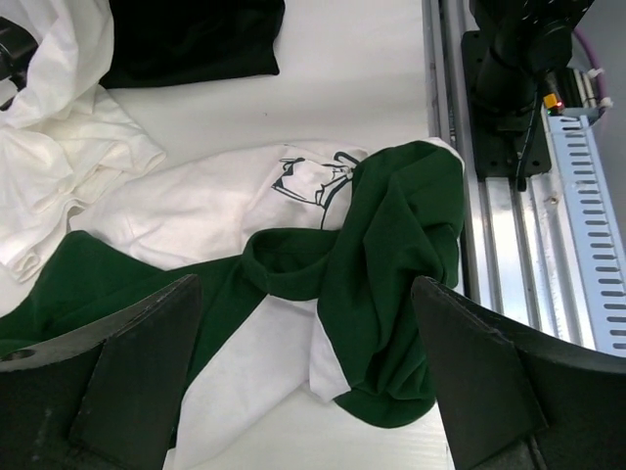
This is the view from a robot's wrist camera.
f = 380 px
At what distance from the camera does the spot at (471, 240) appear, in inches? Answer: about 14.2 inches
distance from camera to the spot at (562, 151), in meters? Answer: about 0.384 meters
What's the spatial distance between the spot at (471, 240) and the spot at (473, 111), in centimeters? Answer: about 14.6 centimeters
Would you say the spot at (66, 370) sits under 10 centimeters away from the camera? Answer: yes
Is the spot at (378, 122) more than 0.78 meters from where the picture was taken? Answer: no
